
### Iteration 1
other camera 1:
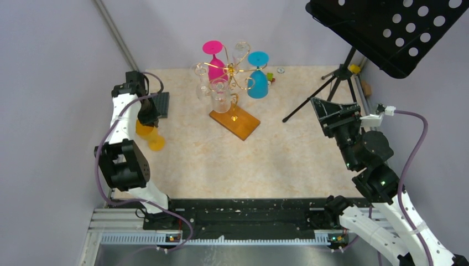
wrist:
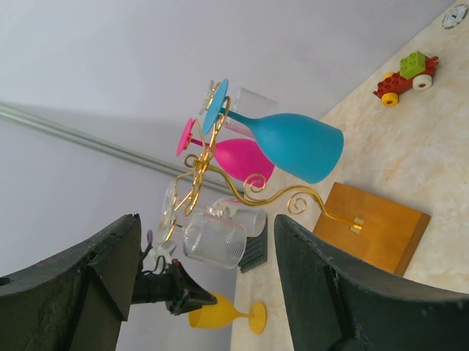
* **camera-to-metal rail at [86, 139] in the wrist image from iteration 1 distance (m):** 0.963

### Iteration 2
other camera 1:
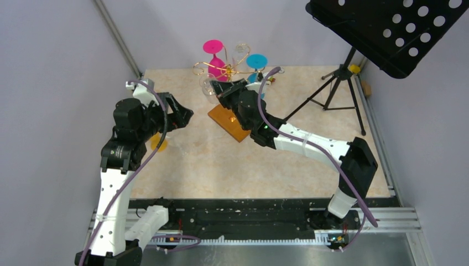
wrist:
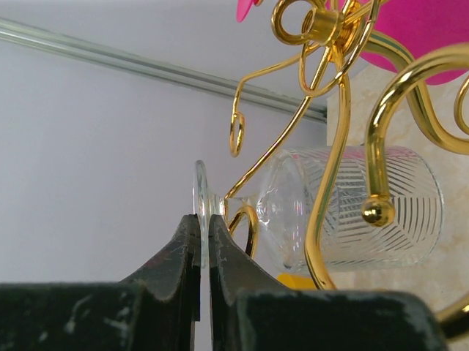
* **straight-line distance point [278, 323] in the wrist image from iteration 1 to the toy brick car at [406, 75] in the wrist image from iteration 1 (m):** 0.556
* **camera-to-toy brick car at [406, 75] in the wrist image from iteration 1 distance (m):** 0.557
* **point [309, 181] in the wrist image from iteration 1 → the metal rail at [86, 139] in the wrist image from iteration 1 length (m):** 0.783
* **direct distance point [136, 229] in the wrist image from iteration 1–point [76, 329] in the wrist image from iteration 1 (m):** 0.061
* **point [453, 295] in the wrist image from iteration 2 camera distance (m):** 0.392
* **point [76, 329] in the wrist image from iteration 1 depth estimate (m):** 0.076
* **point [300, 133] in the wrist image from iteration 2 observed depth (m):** 0.784
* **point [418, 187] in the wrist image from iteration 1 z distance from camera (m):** 0.509
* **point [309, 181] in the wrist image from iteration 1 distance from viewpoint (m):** 0.435
